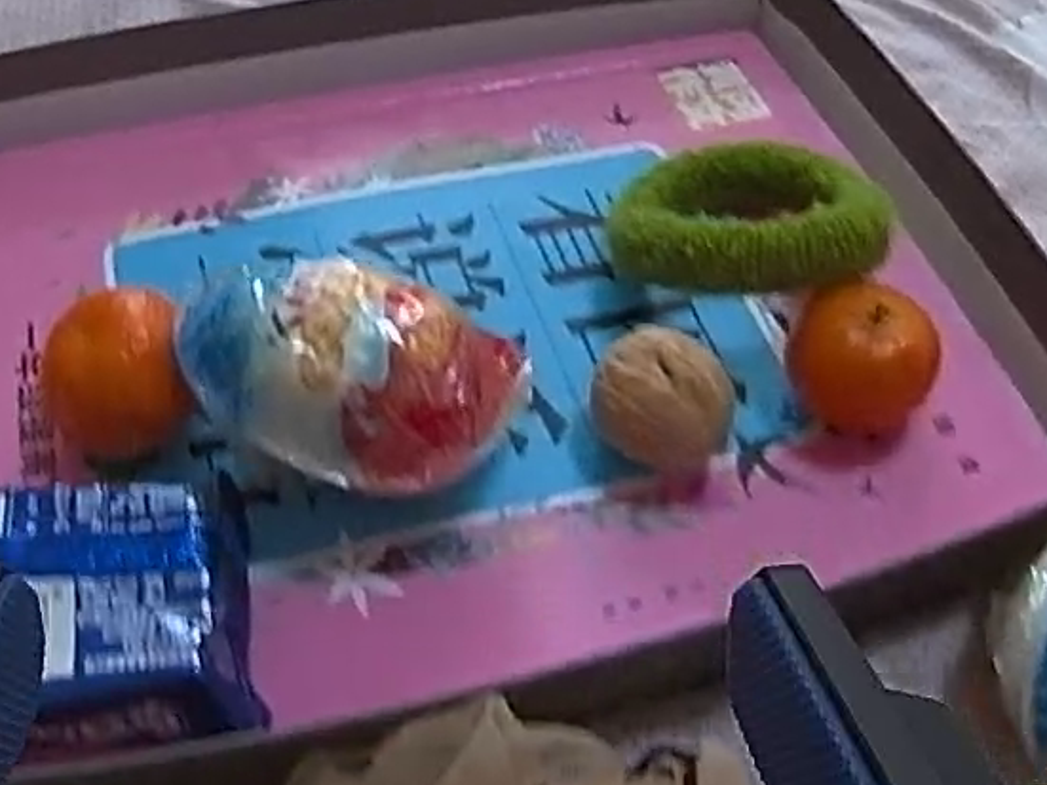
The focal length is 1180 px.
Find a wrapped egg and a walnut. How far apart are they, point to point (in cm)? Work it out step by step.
Wrapped egg: pixel (350, 373), depth ≈ 23.7 cm
Walnut: pixel (664, 402), depth ≈ 25.8 cm
Offset across the image ≈ 7.0 cm
Depth offset = 25.8 − 23.7 = 2.1 cm
Straight-line distance = √(offset across the image² + depth offset²) = √(7.0² + 2.1²) = 7.3 cm
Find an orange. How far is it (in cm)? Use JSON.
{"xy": [118, 373], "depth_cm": 26.0}
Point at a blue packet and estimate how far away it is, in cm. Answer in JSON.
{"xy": [132, 616], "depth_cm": 22.2}
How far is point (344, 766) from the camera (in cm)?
19.7
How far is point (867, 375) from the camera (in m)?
0.263
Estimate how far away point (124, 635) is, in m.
0.218
